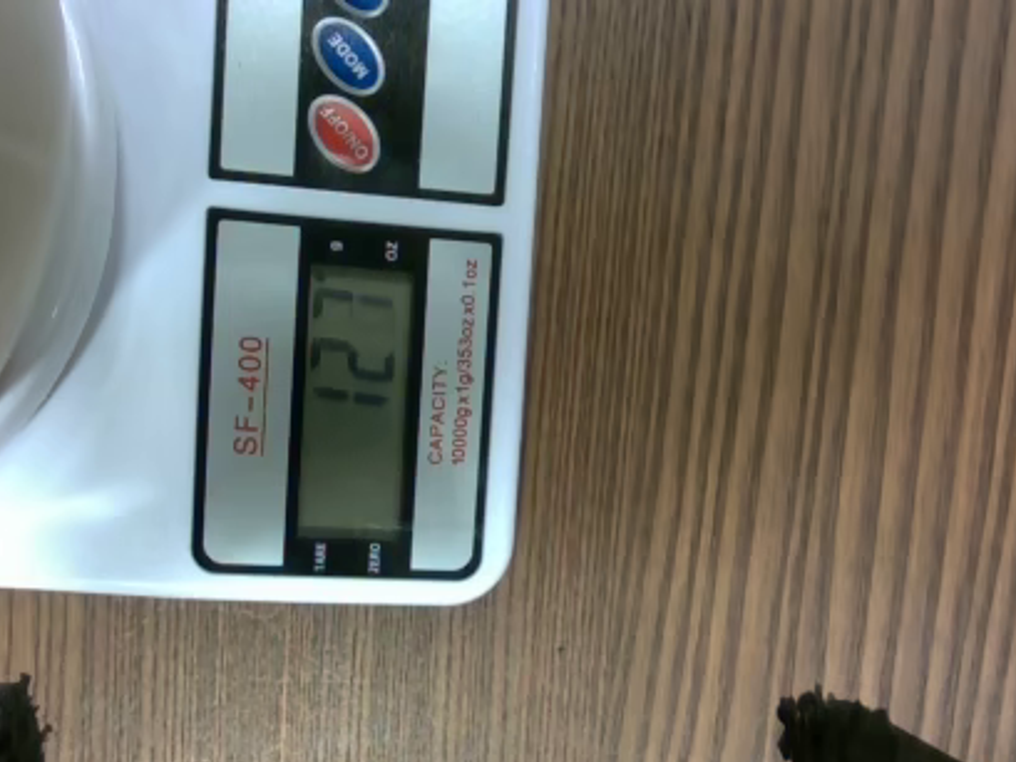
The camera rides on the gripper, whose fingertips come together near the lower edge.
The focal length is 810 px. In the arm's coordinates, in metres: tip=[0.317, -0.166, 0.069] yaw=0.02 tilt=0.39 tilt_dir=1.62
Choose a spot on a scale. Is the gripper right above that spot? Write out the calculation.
Scale: pixel (264, 455)
Spot straight below the gripper: (434, 598)
Offset right in the picture: about -0.032 m
Offset up in the picture: about 0.029 m
Picture right, in the arm's axes = (cos(yaw), sin(yaw)) = (cos(0.02), sin(0.02)) = (1.000, 0.020)
Picture up, in the arm's axes = (-sin(yaw), cos(yaw)) = (-0.020, 1.000)
Move = offset right * picture right + offset up * picture up = -0.032 * (1.000, 0.020) + 0.029 * (-0.020, 1.000) = (-0.033, 0.028) m
Target = tip + move = (0.317, -0.166) + (-0.033, 0.028) = (0.284, -0.138) m
Distance to move = sqrt((-0.033)^2 + 0.028^2) = 0.043 m
Lined up (within 0.02 m)? 0.043 >= 0.02, so no
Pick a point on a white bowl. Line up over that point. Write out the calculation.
White bowl: pixel (11, 172)
Spot straight below the gripper: (434, 598)
Offset right in the picture: about -0.045 m
Offset up in the picture: about 0.064 m
Picture right, in the arm's axes = (cos(yaw), sin(yaw)) = (cos(0.02), sin(0.02)) = (1.000, 0.020)
Picture up, in the arm's axes = (-sin(yaw), cos(yaw)) = (-0.020, 1.000)
Move = offset right * picture right + offset up * picture up = -0.045 * (1.000, 0.020) + 0.064 * (-0.020, 1.000) = (-0.046, 0.063) m
Target = tip + move = (0.317, -0.166) + (-0.046, 0.063) = (0.271, -0.103) m
Distance to move = sqrt((-0.046)^2 + 0.063^2) = 0.078 m
Lined up before the move (within 0.02 m)? 0.078 >= 0.02, so no
